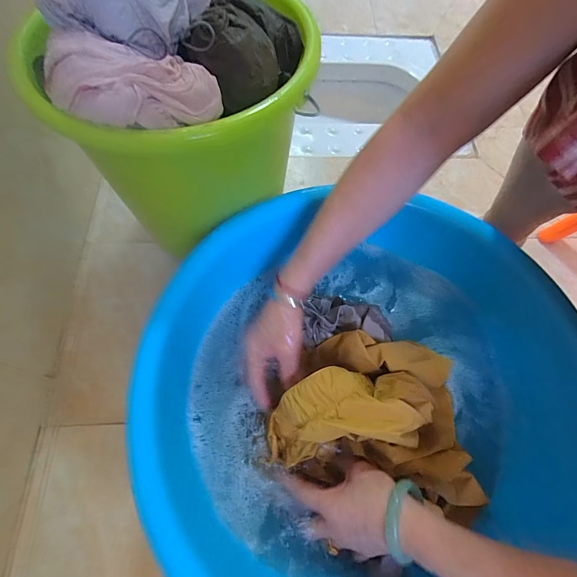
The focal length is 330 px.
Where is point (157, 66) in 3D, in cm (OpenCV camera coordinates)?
(-11.1, -18.8, 28.4)

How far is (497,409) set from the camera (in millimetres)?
448

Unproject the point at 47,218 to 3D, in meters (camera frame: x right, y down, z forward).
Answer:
(-0.344, -0.099, 0.477)

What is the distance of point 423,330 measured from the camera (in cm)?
46.6

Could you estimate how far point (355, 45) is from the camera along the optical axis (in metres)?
0.87

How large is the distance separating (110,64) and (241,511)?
0.45 metres

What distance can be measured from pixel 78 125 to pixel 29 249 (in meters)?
0.23

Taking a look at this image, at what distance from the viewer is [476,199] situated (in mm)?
664

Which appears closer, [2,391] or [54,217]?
[2,391]

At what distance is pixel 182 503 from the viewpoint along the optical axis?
13.50 inches

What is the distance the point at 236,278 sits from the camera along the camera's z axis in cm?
46.9

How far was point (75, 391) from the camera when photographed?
490 mm

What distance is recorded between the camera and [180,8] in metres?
0.31

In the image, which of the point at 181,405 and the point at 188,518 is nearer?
the point at 188,518

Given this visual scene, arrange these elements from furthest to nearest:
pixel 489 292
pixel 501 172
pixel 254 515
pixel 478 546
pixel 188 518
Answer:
pixel 501 172 > pixel 489 292 > pixel 254 515 > pixel 188 518 > pixel 478 546

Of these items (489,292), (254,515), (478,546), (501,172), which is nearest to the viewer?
(478,546)

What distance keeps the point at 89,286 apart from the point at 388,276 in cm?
48.3

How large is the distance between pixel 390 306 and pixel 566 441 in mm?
251

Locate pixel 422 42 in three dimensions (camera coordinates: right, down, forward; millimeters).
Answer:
(354, -649, 884)

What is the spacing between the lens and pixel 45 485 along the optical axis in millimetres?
437

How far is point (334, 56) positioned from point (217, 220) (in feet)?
2.20

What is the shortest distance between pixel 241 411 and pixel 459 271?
1.174 ft

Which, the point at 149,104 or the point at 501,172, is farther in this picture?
the point at 501,172
